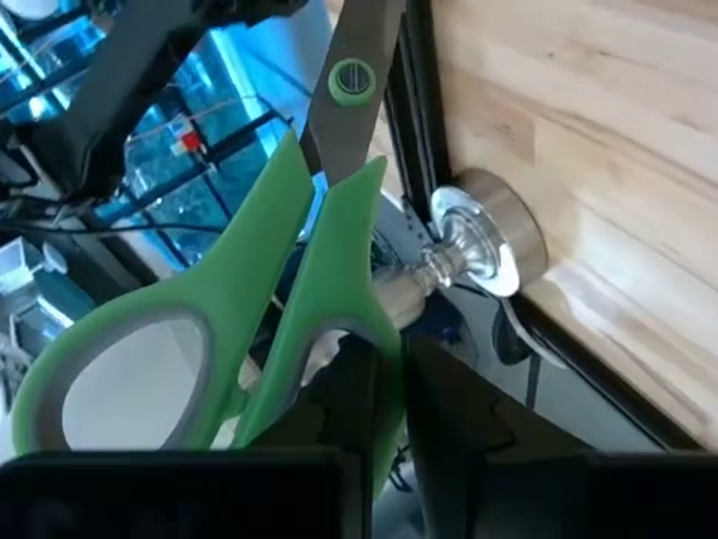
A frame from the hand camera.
farther from lens, the surface at column 136, row 99 or the surface at column 536, row 318: The surface at column 536, row 318
the surface at column 557, row 29 camera range: 0.284 meters
camera-to-surface at column 255, row 271 distance: 0.104 meters
distance from camera to the surface at column 201, row 436: 0.095 meters
distance from camera to the surface at column 51, row 427: 0.093 meters
range to the surface at column 620, row 160: 0.302 meters
